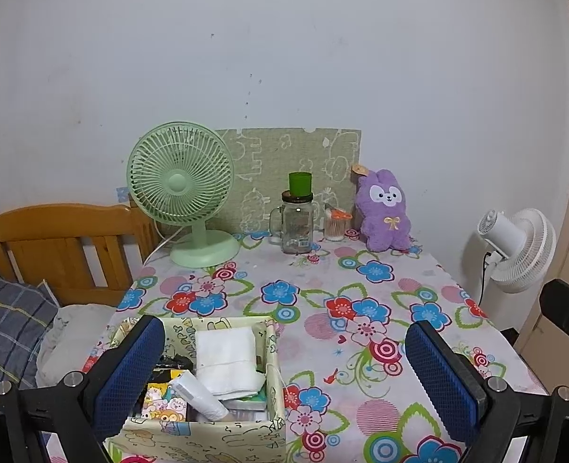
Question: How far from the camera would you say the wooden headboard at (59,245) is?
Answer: approx. 74.2 cm

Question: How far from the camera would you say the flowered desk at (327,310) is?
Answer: approx. 49.8 cm

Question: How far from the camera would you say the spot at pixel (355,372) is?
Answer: approx. 36.7 cm

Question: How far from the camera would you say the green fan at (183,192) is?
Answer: approx. 52.2 cm

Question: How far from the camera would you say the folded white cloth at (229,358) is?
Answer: approx. 29.3 cm

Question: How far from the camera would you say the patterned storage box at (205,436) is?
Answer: approx. 20.2 cm

